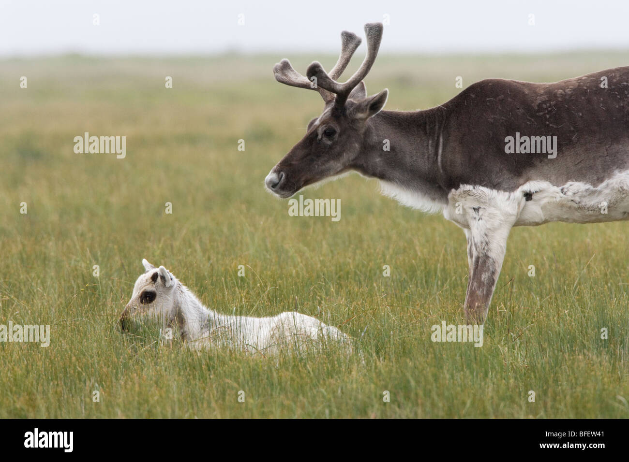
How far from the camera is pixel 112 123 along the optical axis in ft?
79.3

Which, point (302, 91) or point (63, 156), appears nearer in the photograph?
point (63, 156)

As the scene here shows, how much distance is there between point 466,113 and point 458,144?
14.0 inches

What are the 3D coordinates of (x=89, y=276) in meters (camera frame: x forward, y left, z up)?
(8.69, 2.68, -0.54)

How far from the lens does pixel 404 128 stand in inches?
300

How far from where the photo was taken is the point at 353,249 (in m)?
9.85

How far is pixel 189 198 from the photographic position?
13516mm

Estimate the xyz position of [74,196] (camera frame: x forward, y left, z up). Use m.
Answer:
(13.57, 4.47, 0.63)

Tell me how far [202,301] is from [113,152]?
12.4 m

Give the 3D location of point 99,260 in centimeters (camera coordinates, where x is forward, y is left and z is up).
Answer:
(927, 273, -38)

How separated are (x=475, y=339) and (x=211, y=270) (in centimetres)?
367

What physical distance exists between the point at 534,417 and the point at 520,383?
429mm

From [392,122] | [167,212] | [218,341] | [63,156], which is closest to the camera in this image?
[218,341]

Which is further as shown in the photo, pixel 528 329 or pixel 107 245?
pixel 107 245

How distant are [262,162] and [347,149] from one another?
1080 centimetres

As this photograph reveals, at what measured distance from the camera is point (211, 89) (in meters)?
43.3

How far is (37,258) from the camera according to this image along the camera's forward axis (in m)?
9.62

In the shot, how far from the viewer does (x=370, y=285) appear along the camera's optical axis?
8328 mm

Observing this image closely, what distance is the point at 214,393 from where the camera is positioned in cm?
550

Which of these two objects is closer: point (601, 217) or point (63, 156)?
point (601, 217)

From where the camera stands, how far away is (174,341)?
6.70 meters

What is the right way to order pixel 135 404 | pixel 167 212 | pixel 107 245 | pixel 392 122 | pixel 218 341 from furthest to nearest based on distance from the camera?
pixel 167 212, pixel 107 245, pixel 392 122, pixel 218 341, pixel 135 404

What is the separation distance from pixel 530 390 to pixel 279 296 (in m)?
3.36
